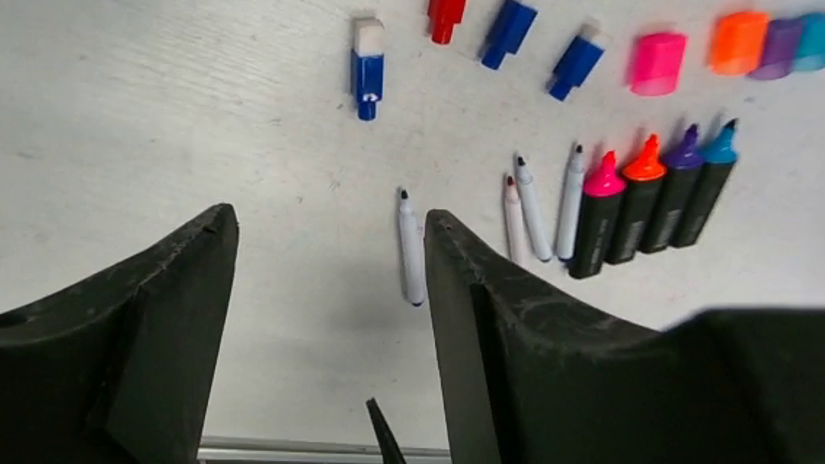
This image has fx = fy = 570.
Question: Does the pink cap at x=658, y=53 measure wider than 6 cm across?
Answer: No

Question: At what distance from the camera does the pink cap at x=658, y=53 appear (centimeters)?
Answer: About 30 cm

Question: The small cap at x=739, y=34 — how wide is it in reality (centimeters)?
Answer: About 3 cm

